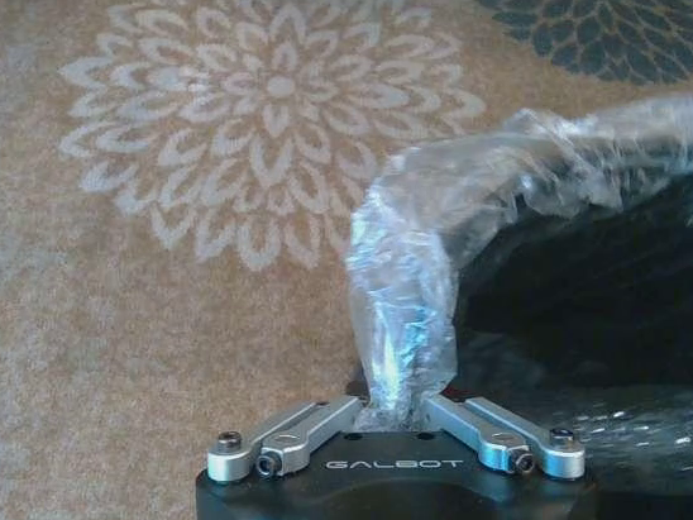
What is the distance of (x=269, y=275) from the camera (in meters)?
0.465

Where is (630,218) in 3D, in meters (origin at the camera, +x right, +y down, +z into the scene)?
(0.117, -0.017, 0.203)

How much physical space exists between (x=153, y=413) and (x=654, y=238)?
0.373 meters

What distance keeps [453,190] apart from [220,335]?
0.316 m

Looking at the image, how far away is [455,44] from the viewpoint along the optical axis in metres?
0.617

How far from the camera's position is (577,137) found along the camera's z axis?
183 mm

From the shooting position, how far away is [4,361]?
1.351 feet

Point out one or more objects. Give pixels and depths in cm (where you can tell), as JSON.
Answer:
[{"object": "liner", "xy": [502, 180], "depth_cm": 17.4}, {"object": "trash bin", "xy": [616, 294]}]

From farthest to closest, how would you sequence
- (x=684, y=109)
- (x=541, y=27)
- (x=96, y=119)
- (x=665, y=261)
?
(x=541, y=27), (x=96, y=119), (x=665, y=261), (x=684, y=109)

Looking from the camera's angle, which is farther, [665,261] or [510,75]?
[510,75]

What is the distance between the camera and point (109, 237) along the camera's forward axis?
1.534 feet

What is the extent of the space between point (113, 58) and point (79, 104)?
0.232 feet

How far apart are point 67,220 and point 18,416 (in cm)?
18.0

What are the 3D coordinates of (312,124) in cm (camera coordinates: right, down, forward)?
(-3.6, -14.6, 54.5)

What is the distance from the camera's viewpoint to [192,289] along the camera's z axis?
0.453 meters

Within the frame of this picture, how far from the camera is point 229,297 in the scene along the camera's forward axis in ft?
1.485

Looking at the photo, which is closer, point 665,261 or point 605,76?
point 665,261

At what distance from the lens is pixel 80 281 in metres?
0.447
